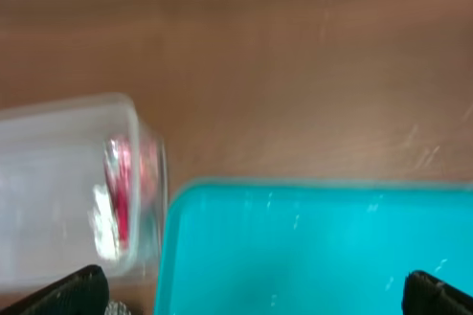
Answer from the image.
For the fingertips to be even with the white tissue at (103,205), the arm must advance 24.2 cm.
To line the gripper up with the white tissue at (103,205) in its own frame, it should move 18.1 cm left and 12.3 cm down.
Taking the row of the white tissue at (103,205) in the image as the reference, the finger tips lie below it.
